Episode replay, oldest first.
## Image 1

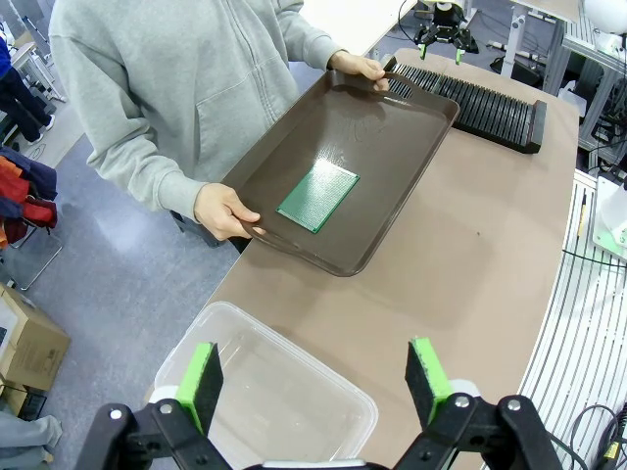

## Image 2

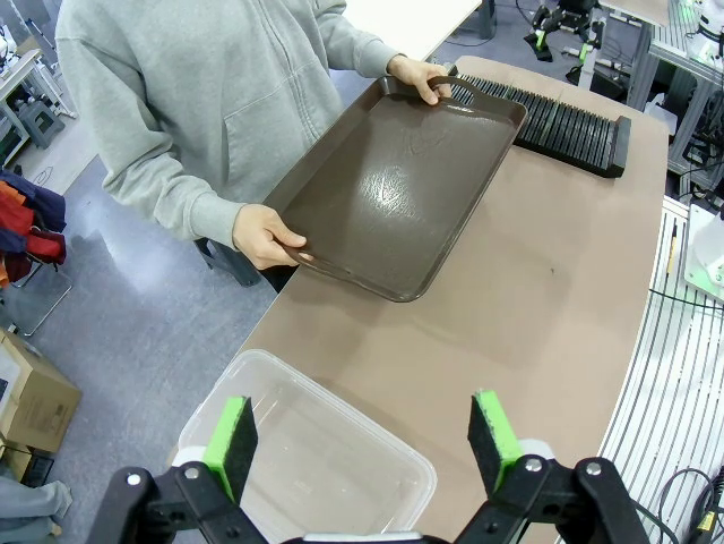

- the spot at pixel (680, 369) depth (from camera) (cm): 64
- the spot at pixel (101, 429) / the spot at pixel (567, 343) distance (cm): 185
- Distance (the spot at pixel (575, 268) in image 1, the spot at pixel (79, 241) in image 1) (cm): 247
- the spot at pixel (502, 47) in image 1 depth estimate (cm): 211
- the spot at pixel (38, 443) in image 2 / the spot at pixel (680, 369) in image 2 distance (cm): 230
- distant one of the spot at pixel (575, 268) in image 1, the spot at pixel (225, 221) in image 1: spot at pixel (575, 268) in image 1
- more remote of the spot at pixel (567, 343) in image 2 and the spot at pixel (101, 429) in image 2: spot at pixel (101, 429) in image 2
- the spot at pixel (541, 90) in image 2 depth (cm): 86
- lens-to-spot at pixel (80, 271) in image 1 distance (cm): 182
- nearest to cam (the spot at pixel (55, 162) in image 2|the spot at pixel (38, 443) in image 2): spot at pixel (38, 443) in image 2
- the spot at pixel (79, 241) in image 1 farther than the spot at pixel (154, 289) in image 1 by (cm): 27
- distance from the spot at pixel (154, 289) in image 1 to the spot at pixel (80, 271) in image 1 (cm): 62
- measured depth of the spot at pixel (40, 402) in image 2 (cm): 135
